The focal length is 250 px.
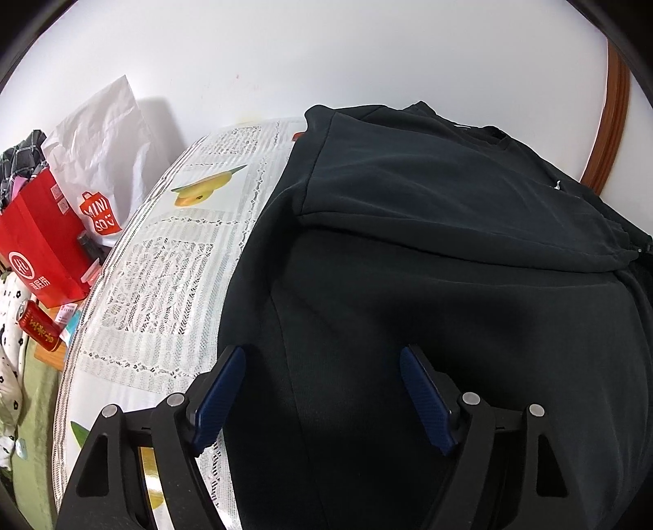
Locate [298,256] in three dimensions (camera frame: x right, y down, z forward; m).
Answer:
(-0.014, -0.015, 0.146)

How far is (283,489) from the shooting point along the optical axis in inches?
2.88

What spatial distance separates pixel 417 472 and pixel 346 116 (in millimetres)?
349

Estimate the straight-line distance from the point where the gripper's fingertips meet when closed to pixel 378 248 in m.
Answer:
0.067

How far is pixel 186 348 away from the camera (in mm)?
114

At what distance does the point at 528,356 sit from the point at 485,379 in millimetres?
33

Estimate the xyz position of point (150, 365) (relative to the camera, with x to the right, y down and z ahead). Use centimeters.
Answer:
(-9.1, 4.5, 10.6)

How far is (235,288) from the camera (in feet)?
0.414

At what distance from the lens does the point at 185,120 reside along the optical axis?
32.6 cm

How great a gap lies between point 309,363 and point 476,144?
1.229 ft

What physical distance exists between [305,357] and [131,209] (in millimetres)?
413

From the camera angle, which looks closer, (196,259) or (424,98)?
(196,259)

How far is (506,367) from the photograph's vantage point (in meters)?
0.100

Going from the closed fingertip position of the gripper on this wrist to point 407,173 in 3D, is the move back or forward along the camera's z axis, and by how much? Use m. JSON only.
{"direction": "forward", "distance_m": 0.061}

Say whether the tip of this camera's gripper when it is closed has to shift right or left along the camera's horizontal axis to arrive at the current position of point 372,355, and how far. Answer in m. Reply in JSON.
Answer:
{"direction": "right", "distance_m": 0.023}

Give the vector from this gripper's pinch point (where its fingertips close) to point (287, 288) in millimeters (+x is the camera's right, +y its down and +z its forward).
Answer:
(-18, -31, 3)

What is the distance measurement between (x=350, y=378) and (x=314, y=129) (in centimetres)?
26.1

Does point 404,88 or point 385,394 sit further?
point 404,88

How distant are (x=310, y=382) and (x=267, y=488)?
51 millimetres

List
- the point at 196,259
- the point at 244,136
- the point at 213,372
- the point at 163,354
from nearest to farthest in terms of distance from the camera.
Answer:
the point at 213,372, the point at 163,354, the point at 196,259, the point at 244,136

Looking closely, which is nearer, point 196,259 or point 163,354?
point 163,354

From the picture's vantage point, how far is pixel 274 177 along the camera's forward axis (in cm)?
22.5

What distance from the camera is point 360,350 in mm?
111

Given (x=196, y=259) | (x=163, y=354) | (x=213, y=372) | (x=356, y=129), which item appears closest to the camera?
(x=213, y=372)

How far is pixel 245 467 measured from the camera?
0.078m

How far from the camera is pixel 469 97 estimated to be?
0.274 meters

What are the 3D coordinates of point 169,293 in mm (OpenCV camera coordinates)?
(-96, 8, 138)
